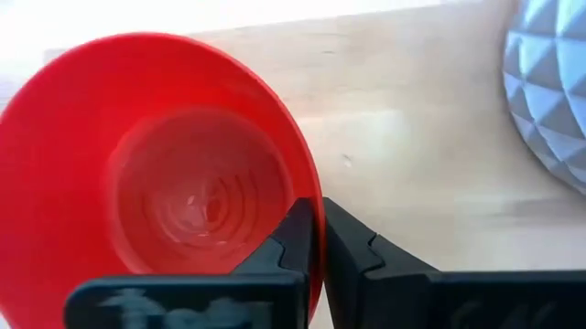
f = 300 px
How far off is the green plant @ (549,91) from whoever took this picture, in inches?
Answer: 3.9 inches
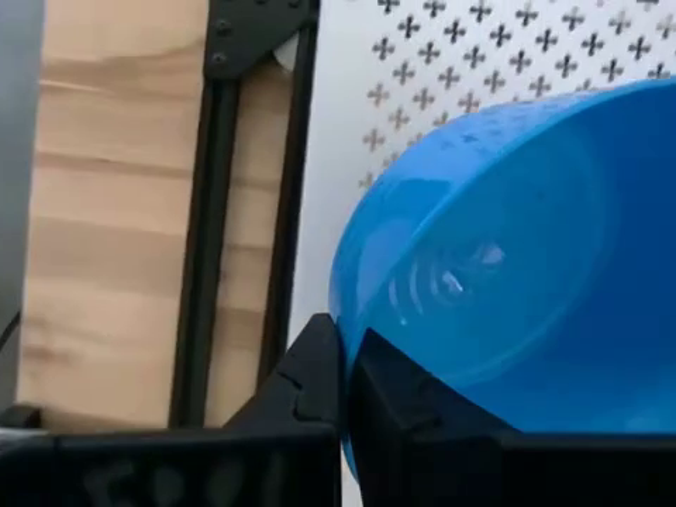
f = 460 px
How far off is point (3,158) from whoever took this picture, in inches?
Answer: 42.3 inches
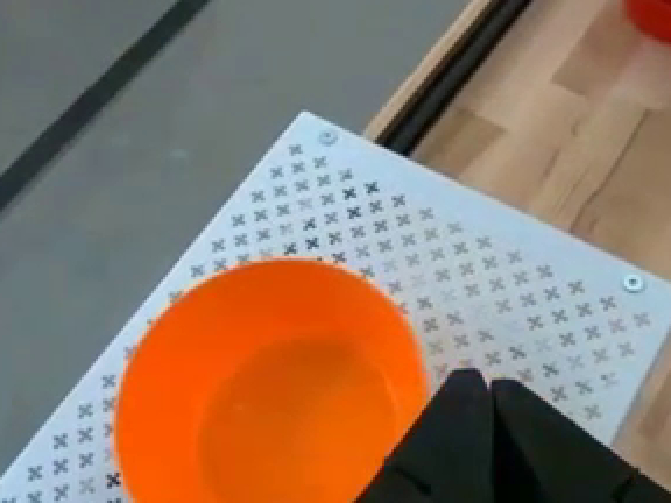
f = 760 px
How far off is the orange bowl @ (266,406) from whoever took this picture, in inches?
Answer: 13.0 inches
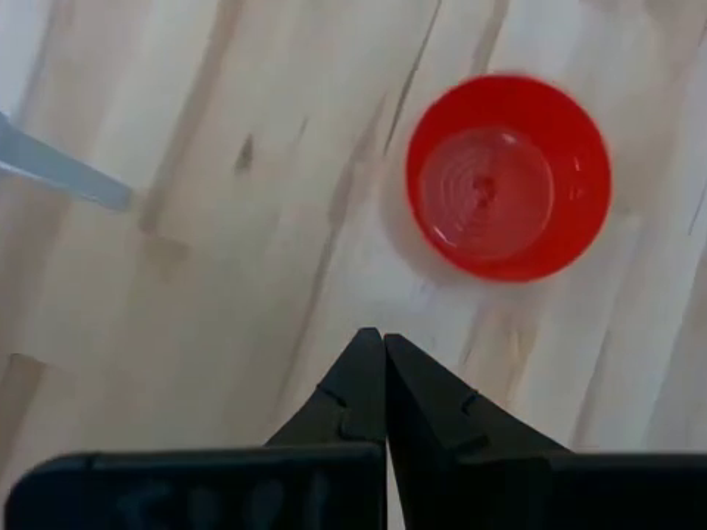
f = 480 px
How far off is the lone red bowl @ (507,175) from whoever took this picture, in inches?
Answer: 12.2 inches
